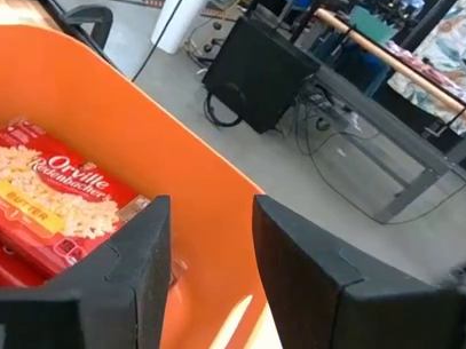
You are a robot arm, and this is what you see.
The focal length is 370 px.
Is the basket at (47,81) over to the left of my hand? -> yes
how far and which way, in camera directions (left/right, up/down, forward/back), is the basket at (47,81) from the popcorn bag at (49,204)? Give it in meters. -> left: 0.024; up: 0.099; forward: 0.063
